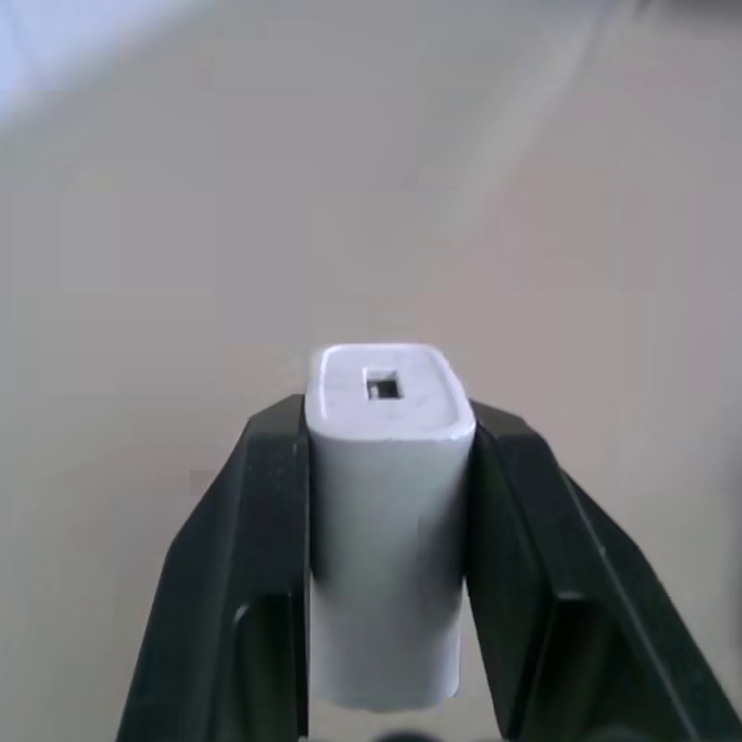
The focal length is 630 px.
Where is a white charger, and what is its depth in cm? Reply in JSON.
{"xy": [386, 513], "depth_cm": 7.8}
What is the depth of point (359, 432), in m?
0.077
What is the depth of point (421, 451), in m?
0.076
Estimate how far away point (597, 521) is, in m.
0.065
